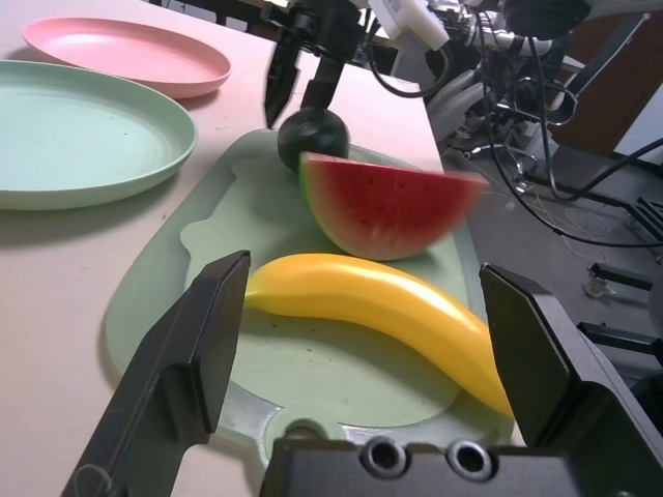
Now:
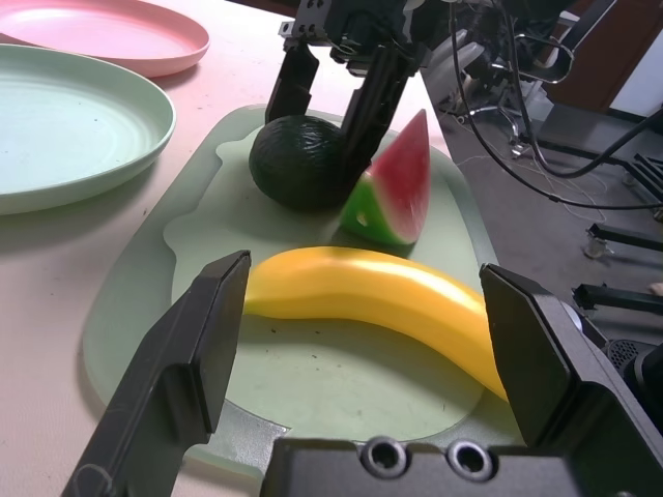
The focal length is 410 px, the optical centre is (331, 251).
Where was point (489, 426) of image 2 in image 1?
[463, 421]
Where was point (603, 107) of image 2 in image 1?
[606, 151]
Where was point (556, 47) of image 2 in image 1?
[562, 91]
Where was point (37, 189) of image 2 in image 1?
[75, 189]
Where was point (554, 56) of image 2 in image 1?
[560, 99]
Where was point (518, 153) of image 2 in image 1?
[522, 191]
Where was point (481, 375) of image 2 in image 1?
[460, 376]
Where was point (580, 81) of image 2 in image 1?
[584, 124]
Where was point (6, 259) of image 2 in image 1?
[42, 248]
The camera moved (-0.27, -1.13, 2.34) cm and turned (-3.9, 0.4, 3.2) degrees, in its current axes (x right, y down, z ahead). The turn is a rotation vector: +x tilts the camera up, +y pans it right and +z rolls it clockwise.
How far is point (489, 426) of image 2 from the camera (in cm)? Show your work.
Match in image 1: (463, 421)
Lens distortion: small
Corrected for the turn = (463, 421) rotated by (3.9, -0.4, -3.2) degrees = (465, 382)
Disparity in y = 382 − 426 = -44 px
Pixels from centre = 382 − 251 = 131 px
Depth = (focal length × move down − pixels from centre × move ahead) ÷ disparity = (410 × (-1.13) − 131 × 2.34) ÷ (-44) = (-463.3 − 306.54) ÷ (-44) = -769.84 ÷ (-44) = 17.5 cm
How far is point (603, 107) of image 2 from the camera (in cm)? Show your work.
Match in image 1: (606, 151)
Lens distortion: small
Corrected for the turn = (606, 151) rotated by (3.9, -0.4, -3.2) degrees = (601, 106)
Disparity in x = 601 − 603 = -2 px, too small to triangulate
Depth ≈ 326.9 cm
